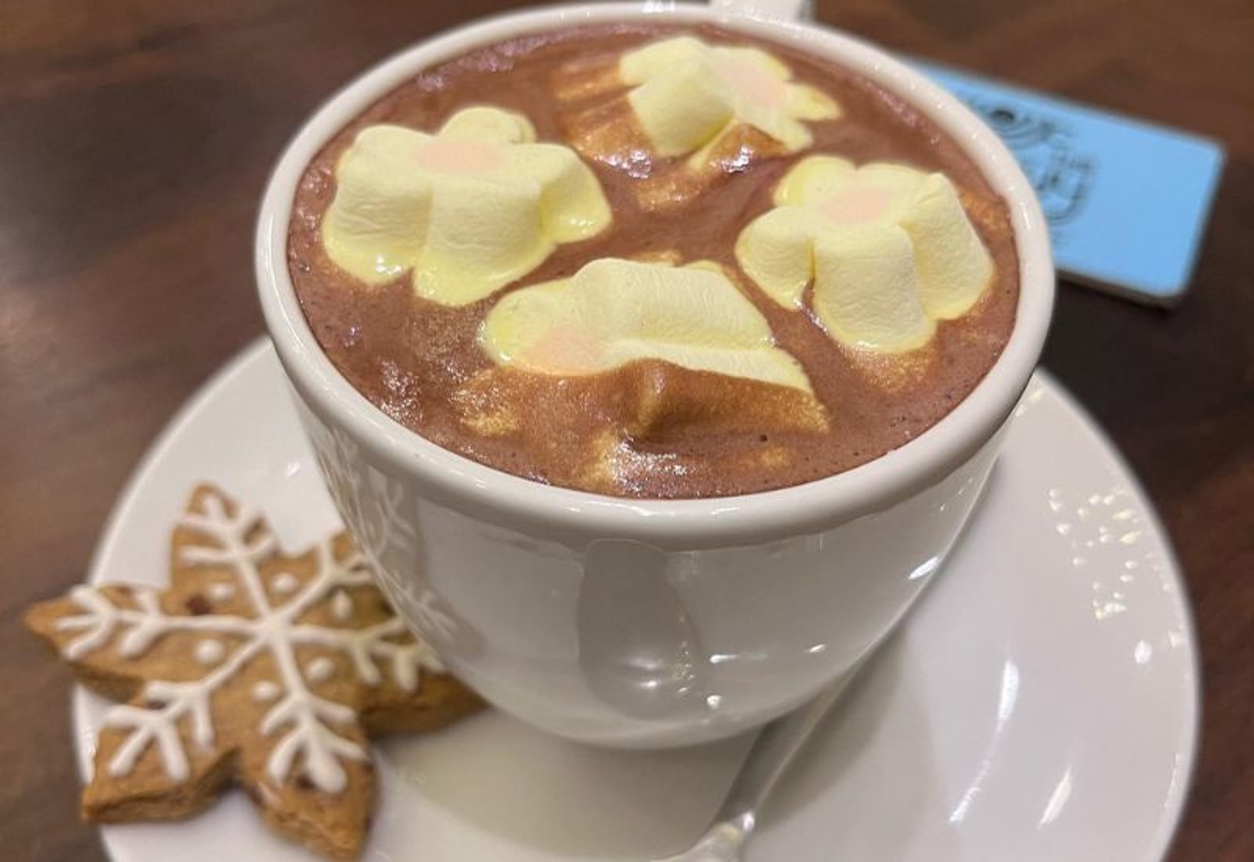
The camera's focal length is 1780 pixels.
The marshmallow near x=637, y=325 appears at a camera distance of 18.0cm.
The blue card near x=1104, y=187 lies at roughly 30.7cm from the camera.
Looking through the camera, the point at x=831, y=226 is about 19.3cm away.
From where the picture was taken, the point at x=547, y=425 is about 17.7cm away.
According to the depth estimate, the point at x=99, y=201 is 31.3cm from the camera.
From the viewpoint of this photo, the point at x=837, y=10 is 36.6cm away.
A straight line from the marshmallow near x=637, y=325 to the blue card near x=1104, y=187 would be 15.4cm long.
